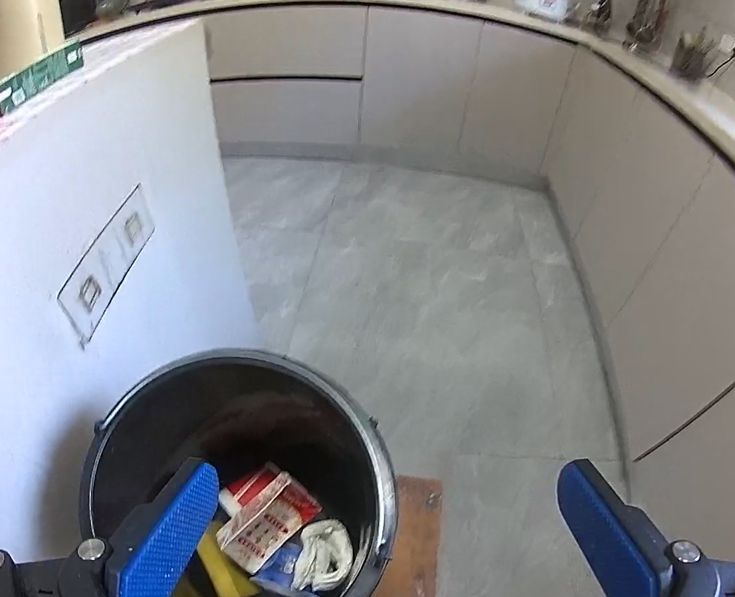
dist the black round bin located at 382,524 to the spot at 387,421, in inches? 29.9in.
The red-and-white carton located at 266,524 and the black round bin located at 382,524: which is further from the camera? The red-and-white carton.
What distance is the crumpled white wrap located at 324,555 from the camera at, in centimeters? 33.5cm.
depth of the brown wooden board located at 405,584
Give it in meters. 0.384m.
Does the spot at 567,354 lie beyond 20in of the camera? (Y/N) Y.
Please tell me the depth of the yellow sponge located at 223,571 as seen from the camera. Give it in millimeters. 336mm.
